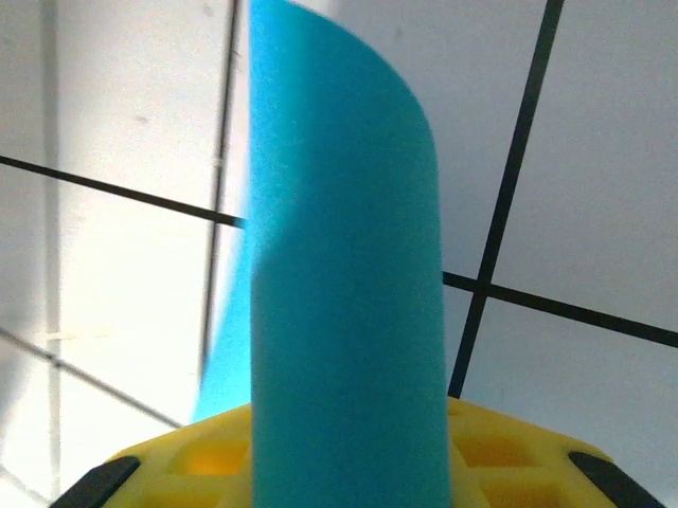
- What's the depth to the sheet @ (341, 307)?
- ~5 cm
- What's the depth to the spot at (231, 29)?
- ~14 cm
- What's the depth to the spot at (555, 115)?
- ~11 cm
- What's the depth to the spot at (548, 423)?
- ~12 cm
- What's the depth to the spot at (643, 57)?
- ~10 cm
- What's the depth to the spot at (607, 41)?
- ~10 cm
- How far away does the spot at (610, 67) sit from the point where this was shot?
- ~10 cm
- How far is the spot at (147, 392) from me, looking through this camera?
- ~20 cm
